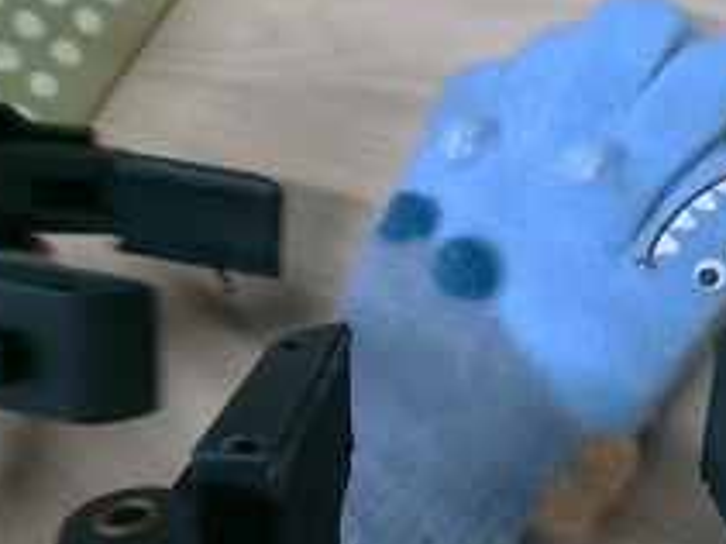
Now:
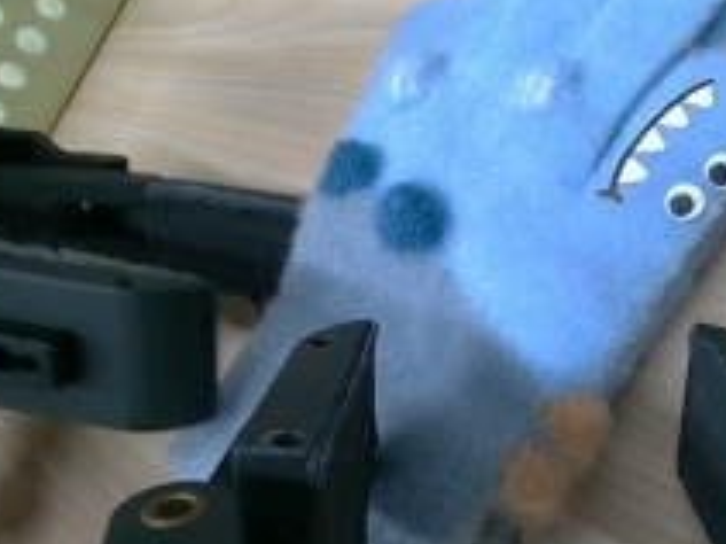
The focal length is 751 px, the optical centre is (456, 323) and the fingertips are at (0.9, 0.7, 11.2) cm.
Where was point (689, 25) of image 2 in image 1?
[719, 121]
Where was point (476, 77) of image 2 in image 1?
[527, 145]
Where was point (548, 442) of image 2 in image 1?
[583, 472]
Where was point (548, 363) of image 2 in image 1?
[587, 404]
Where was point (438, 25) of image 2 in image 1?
[489, 92]
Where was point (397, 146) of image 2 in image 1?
[452, 201]
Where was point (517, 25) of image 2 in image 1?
[566, 103]
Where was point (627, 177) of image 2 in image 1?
[662, 249]
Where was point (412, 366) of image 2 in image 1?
[458, 398]
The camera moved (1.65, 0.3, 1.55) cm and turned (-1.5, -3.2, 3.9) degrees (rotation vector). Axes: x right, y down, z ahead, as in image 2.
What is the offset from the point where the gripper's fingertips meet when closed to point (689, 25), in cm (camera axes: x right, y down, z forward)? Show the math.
Same point in image 1: (719, 121)
Lens distortion: small
Corrected for the turn = (719, 121) rotated by (1.5, 3.2, -3.9) degrees = (754, 76)
Disparity in x = 754 − 689 = 65 px
Pixels from centre = 754 − 456 = 298 px
Depth = (focal length × move right − pixels from centre × move ahead) ÷ disparity = (751 × 1.65 − 298 × 1.55) ÷ 65 = (1239.15 − 461.9) ÷ 65 = 777.25 ÷ 65 = 12.0 cm
Right of the camera = (x − centre x) × depth ÷ focal length = (689 − 456) × 12.0 ÷ 751 = 3.7 cm
Down from the camera = (y − centre y) × depth ÷ focal length = (25 − 323) × 12.0 ÷ 751 = -4.8 cm
Offset = (right, down, depth) − fingertips = (3.7, -4.8, 12.0) − (0.9, 0.7, 11.2) = (2.8, -5.5, 0.8) cm
Would the fingertips close on that exact spot? no
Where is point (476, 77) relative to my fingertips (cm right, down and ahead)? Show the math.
Same point in image 1: (527, 145)
Lens distortion: small
Corrected for the turn = (527, 145) rotated by (1.5, 3.2, -3.9) degrees = (557, 117)
Disparity in x = 557 − 476 = 81 px
Pixels from centre = 557 − 456 = 101 px
Depth = (focal length × move right − pixels from centre × move ahead) ÷ disparity = (751 × 1.65 − 101 × 1.55) ÷ 81 = (1239.15 − 156.55) ÷ 81 = 1082.6 ÷ 81 = 13.4 cm
Right of the camera = (x − centre x) × depth ÷ focal length = (476 − 456) × 13.4 ÷ 751 = 0.4 cm
Down from the camera = (y − centre y) × depth ÷ focal length = (77 − 323) × 13.4 ÷ 751 = -4.4 cm
Offset = (right, down, depth) − fingertips = (0.4, -4.4, 13.4) − (0.9, 0.7, 11.2) = (-0.5, -5.1, 2.2) cm
Would the fingertips close on that exact spot? no
